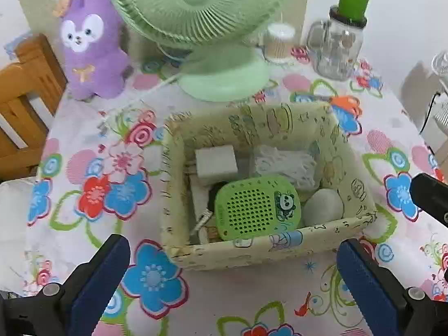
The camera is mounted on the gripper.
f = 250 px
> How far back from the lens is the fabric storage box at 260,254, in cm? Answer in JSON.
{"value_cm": 20.8}
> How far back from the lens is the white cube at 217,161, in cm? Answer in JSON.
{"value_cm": 28.9}
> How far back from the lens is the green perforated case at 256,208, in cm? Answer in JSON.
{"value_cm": 26.7}
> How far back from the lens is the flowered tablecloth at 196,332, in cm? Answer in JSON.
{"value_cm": 23.3}
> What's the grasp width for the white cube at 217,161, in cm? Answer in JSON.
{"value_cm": 4.7}
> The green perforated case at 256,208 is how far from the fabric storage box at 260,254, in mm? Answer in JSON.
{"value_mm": 66}
